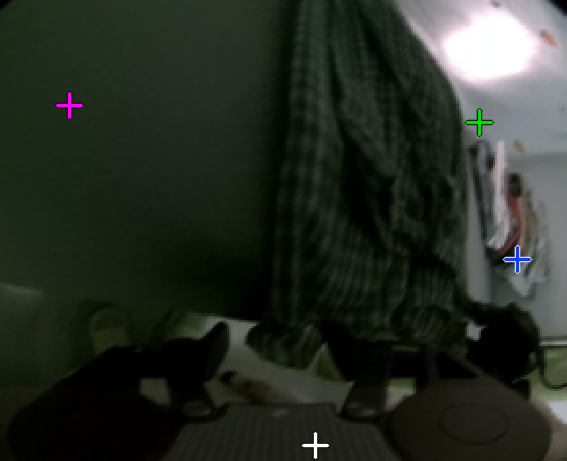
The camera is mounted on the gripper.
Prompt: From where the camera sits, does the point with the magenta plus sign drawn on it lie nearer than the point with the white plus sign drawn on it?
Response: no

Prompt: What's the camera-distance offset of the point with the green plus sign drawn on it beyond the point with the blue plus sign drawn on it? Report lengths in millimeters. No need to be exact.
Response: ~94 mm

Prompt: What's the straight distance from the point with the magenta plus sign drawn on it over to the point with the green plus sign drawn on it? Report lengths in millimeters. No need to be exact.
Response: ~1036 mm

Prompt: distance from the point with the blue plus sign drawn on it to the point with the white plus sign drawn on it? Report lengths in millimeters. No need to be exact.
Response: ~917 mm

